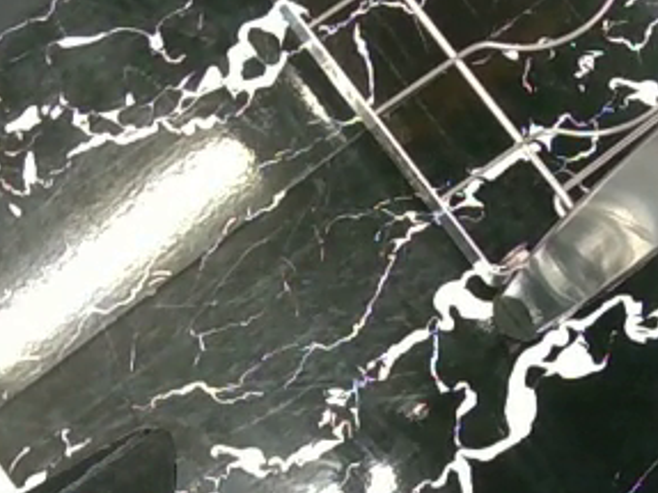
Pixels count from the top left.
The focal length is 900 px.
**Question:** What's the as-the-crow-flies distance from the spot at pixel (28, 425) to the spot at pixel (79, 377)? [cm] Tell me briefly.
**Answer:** Roughly 2.7 centimeters.

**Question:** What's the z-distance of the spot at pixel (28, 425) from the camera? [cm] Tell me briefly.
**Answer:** Roughly 35.8 centimeters from the viewpoint.

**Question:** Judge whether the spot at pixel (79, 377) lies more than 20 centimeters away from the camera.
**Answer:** Yep

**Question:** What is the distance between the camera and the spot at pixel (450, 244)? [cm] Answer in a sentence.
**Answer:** The camera is 34.8 centimeters from the spot at pixel (450, 244).

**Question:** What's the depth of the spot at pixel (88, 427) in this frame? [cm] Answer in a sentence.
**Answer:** I'd say 35.5 centimeters.

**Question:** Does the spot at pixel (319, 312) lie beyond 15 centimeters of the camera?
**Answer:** Yep

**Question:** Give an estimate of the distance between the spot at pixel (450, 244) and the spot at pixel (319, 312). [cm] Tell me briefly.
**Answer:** Somewhere around 5.7 centimeters.

